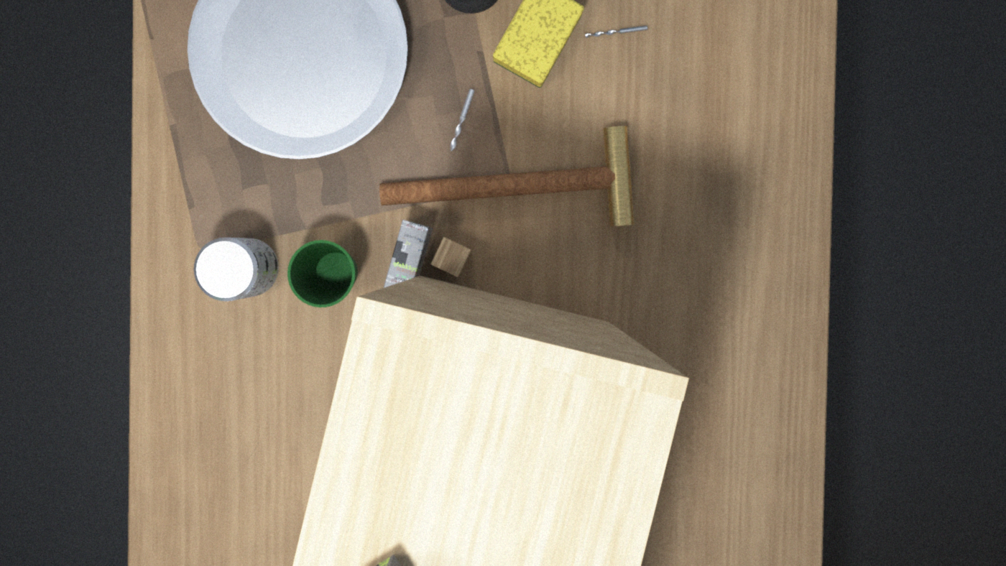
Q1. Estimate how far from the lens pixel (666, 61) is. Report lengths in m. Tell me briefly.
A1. I'd say 1.31 meters.

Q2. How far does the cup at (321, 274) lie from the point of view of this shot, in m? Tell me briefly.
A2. 1.32 meters, roughly.

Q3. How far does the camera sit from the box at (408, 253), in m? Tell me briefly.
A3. That's 1.25 meters.

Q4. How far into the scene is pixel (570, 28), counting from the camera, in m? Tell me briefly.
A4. Roughly 1.27 meters.

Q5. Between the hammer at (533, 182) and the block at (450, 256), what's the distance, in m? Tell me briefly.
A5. It's about 0.12 meters.

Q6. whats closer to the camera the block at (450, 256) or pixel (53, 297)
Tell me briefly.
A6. That's the block at (450, 256).

